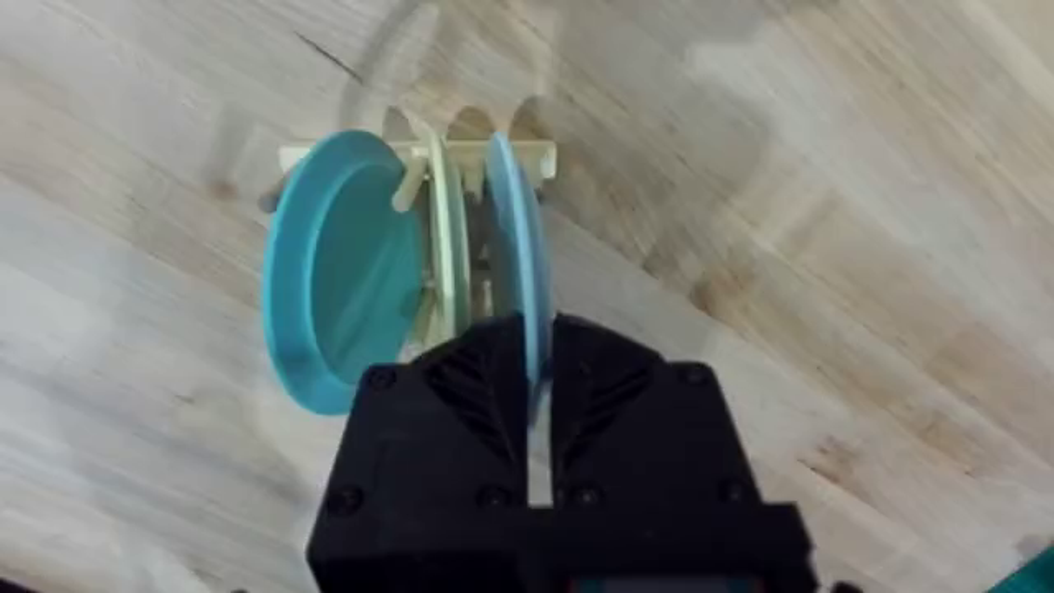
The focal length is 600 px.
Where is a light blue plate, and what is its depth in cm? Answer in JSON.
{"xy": [341, 266], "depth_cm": 23.0}
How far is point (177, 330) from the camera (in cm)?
32.4
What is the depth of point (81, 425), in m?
0.346
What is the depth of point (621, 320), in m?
0.334
